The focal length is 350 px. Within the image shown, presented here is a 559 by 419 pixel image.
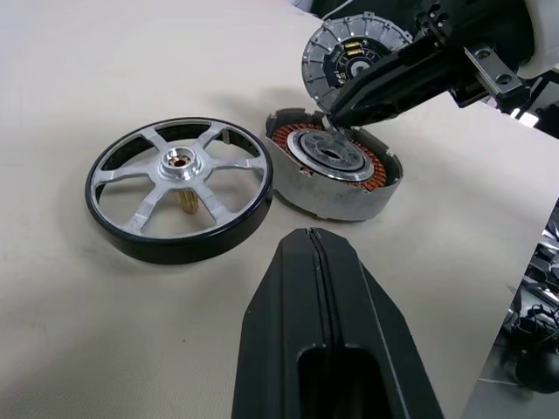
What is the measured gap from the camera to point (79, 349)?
11.9 centimetres

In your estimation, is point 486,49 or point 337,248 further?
point 486,49

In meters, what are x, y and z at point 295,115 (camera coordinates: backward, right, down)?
(-0.234, 0.010, -0.068)

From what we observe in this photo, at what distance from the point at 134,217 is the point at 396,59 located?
159mm

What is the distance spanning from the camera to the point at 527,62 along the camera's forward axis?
0.166 metres

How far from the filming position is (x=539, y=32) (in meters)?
0.153

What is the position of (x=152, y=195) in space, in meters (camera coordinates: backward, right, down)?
(-0.151, -0.057, -0.008)

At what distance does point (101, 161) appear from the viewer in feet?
0.526

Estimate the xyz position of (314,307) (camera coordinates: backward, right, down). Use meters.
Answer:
(-0.062, 0.006, 0.017)

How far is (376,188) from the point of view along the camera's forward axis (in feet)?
0.656

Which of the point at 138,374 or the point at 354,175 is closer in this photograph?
the point at 138,374

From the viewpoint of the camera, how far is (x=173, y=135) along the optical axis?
0.182 metres

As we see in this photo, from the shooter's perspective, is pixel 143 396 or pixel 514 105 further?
pixel 514 105

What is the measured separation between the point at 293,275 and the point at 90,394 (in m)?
0.088

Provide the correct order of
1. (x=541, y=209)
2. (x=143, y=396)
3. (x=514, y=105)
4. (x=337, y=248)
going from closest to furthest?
(x=337, y=248) → (x=143, y=396) → (x=514, y=105) → (x=541, y=209)

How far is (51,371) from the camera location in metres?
0.112

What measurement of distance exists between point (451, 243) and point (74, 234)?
22.3 centimetres

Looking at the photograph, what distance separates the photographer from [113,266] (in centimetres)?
14.6

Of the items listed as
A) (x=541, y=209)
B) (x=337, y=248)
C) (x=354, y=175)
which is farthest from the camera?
(x=541, y=209)

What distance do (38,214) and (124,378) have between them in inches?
3.63

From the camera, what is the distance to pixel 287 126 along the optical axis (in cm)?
23.0

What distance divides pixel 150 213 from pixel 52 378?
0.225 ft
